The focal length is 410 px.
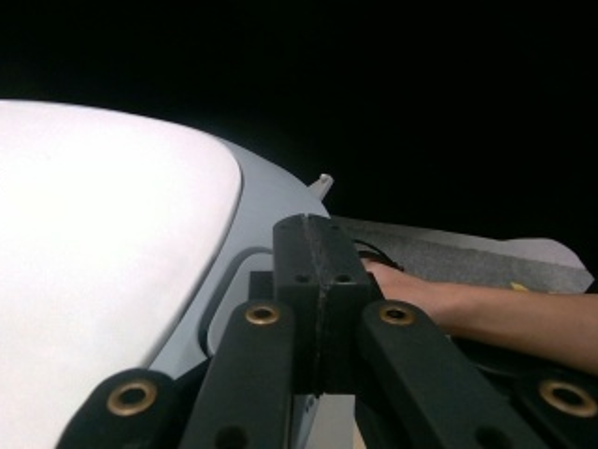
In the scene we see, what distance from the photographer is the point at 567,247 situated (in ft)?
4.625

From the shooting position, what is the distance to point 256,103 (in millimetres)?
1119

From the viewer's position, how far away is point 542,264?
1.463 meters

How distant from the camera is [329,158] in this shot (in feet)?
3.989

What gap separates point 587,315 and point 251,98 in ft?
3.094

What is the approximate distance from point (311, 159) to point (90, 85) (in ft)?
2.265

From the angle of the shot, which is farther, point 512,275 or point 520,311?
point 512,275

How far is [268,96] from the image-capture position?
1096mm

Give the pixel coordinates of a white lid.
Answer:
(49,281)

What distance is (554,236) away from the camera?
1.362 m

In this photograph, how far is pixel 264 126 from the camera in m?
1.164

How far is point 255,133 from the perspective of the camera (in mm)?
1188

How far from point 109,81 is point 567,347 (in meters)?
1.214

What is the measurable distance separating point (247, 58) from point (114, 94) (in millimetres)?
435

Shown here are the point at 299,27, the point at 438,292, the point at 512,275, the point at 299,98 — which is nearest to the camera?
the point at 438,292

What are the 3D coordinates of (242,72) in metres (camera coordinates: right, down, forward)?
(-0.152, -0.401, 1.058)

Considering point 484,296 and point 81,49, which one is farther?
point 81,49

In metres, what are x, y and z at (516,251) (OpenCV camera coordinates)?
(0.740, 0.092, 1.442)
